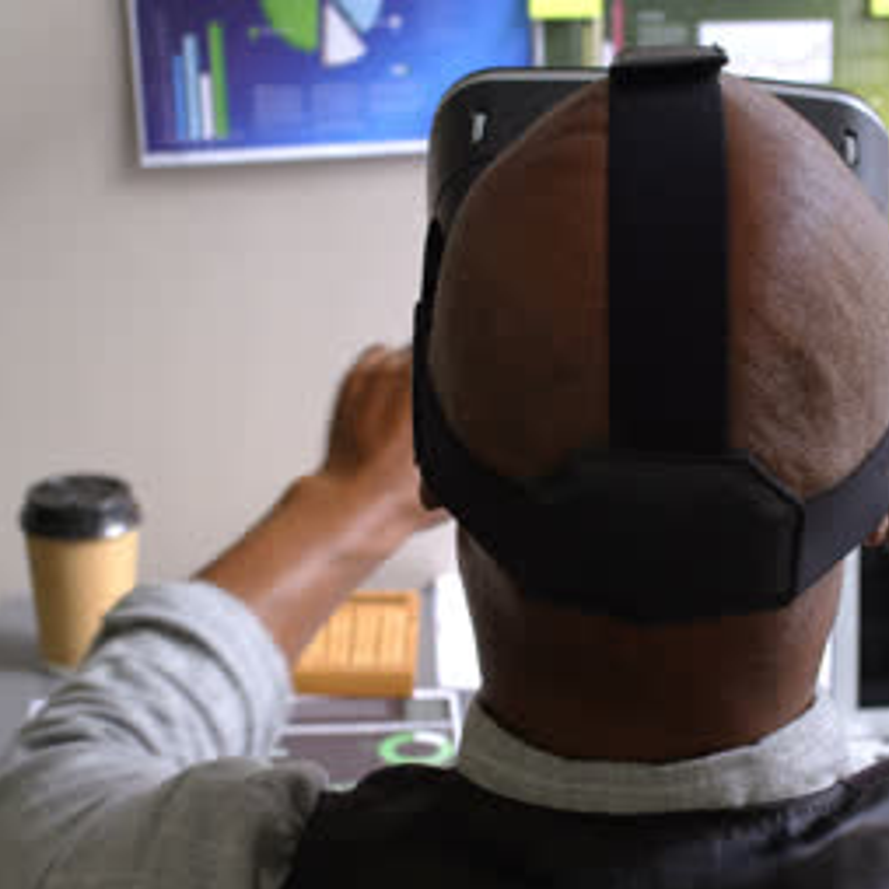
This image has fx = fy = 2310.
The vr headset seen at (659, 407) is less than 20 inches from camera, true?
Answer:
no
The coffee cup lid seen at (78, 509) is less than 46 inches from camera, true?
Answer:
no
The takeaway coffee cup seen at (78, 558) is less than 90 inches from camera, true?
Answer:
yes
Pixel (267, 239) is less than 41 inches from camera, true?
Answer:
no
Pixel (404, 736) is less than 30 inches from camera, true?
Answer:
no
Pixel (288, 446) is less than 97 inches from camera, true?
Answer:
yes
